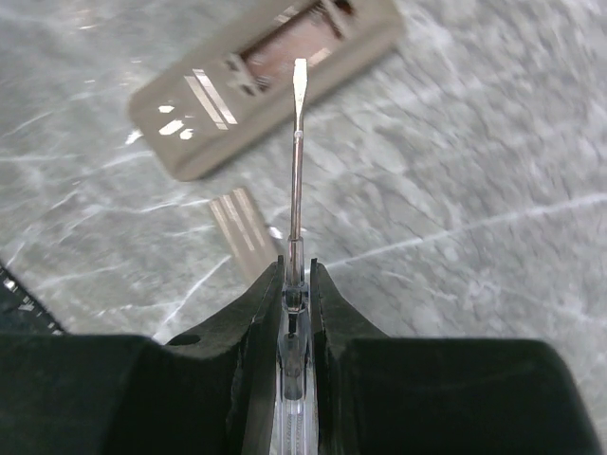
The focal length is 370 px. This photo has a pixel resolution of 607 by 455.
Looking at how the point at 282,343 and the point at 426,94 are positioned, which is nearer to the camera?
the point at 282,343

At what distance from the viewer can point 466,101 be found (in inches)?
7.53

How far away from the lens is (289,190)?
7.88 inches

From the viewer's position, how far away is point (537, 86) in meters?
0.190

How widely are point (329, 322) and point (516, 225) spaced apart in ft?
0.533

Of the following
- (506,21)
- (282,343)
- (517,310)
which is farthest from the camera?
(517,310)

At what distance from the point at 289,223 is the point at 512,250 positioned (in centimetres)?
12.5

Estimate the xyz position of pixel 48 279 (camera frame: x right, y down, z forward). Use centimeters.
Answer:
(-14.8, 3.0, 20.9)

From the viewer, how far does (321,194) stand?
201 mm

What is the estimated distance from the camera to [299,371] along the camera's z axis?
116mm

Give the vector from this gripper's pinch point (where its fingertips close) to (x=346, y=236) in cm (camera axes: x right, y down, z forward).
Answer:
(2.5, -1.3, 5.6)

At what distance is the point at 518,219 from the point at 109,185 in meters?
0.223

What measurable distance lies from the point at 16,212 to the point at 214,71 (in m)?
0.133

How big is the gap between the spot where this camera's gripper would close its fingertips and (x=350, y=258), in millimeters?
65

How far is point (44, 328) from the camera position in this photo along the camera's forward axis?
21.4 centimetres

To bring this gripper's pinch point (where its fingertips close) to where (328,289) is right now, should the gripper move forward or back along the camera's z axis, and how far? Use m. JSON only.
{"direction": "back", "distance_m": 0.037}

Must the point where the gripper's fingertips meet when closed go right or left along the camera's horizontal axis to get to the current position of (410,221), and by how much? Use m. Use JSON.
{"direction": "right", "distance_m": 0.060}

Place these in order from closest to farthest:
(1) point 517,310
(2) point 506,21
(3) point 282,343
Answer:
1. (3) point 282,343
2. (2) point 506,21
3. (1) point 517,310

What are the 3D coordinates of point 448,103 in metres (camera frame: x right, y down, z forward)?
(0.071, -0.063, 0.192)

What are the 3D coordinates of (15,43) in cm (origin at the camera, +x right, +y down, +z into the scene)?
(-14.7, -9.1, 18.4)

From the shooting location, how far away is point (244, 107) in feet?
0.627

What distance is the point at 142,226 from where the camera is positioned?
0.667ft

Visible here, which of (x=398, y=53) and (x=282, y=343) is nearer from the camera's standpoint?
(x=282, y=343)

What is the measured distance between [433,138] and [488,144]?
30 millimetres

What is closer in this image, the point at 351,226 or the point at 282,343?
the point at 282,343

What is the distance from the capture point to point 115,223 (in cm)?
20.3

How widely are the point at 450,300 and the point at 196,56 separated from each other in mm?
189
